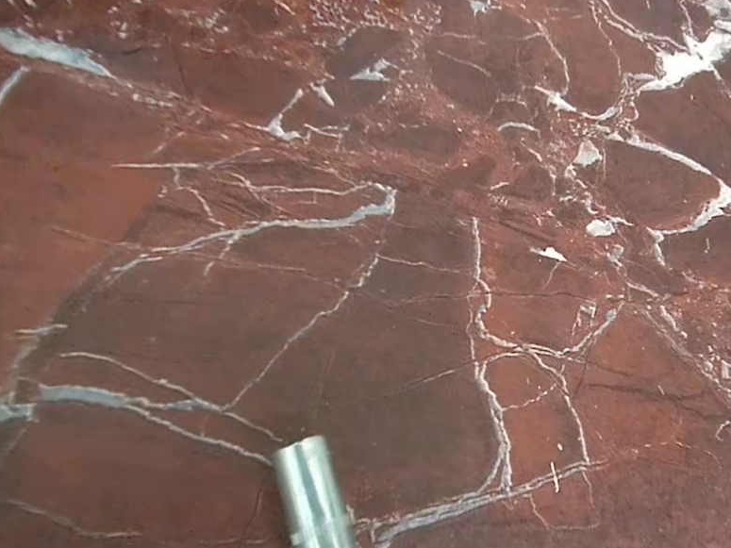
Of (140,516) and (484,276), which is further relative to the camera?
(484,276)

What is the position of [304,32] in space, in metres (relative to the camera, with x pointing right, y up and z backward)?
(-0.020, 0.084, -0.250)

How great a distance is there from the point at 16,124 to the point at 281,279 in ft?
0.29

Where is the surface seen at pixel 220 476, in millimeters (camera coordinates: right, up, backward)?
(-40, -56, -193)

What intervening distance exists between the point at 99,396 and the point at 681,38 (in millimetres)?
284

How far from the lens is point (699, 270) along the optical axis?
0.25 meters

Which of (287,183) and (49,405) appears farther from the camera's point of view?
(287,183)

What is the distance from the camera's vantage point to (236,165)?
0.23m

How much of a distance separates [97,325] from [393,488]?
9.8 cm

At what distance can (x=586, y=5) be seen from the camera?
285 mm

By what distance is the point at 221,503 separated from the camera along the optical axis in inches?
7.52

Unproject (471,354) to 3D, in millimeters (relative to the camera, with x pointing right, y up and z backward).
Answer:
(38, -27, -219)

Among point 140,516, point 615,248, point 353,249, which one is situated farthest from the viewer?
point 615,248

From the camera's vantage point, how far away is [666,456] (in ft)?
0.72

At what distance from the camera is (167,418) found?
19.7 centimetres

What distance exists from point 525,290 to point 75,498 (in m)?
0.15

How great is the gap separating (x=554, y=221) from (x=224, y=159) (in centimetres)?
12.2

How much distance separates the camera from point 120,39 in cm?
23.5

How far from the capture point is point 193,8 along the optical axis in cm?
24.5

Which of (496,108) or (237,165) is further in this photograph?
(496,108)

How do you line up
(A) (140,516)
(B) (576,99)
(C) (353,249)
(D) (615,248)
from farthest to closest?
(B) (576,99), (D) (615,248), (C) (353,249), (A) (140,516)

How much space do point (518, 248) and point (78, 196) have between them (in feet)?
0.48

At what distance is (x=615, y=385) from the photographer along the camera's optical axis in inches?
8.87
